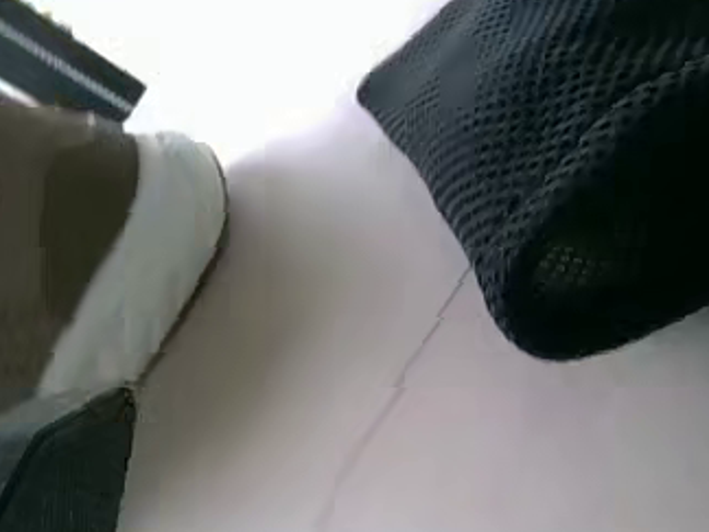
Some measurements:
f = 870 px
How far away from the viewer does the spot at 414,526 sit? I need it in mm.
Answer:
About 190 millimeters.
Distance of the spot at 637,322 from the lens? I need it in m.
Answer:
Approximately 0.162 meters.
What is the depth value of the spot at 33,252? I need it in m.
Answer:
It's roughly 0.309 meters from the lens.
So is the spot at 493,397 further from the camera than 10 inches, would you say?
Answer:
no
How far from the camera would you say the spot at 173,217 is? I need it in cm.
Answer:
That's 33.6 centimeters.
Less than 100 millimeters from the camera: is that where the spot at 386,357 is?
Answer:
no
